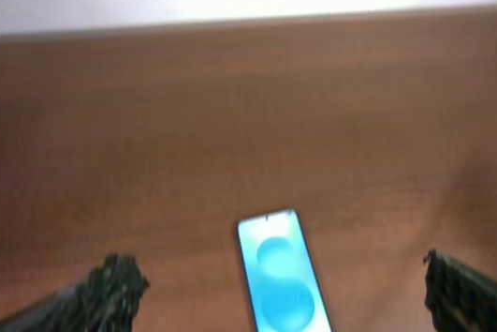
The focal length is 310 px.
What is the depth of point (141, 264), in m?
0.337
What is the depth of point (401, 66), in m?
0.534
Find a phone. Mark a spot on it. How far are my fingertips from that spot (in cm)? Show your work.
Where the fingertips would meet: pixel (283, 271), depth ≈ 9.5 cm
Phone: pixel (288, 307), depth ≈ 31.8 cm
Forward = object depth − fingertip depth = 31.8 − 9.5 = 22.3 cm
Right of the fingertips ≈ 0.3 cm
Down from the fingertips ≈ 11.6 cm
Distance = √(forward² + right² + down²) = √(22.3² + 0.3² + 11.6²) = 25.1 cm
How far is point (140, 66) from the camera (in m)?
0.490
